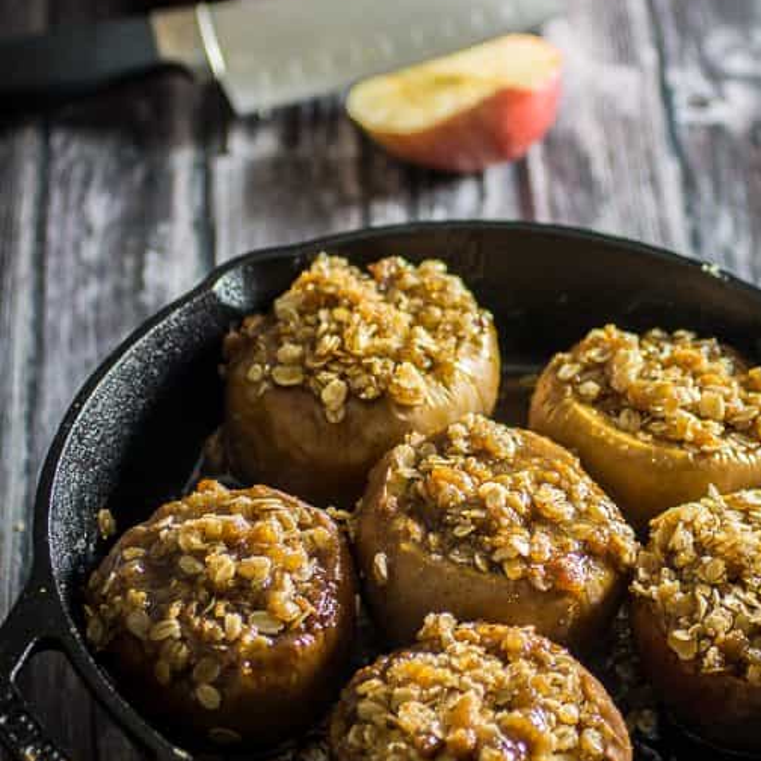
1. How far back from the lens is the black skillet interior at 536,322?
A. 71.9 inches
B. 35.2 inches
B.
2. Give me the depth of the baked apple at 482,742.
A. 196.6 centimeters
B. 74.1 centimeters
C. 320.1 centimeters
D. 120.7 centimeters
B.
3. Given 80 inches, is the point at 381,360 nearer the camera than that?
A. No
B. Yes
B.
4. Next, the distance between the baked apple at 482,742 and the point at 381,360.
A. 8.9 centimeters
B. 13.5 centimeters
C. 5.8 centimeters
B.
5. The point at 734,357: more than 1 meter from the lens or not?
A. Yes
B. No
B.
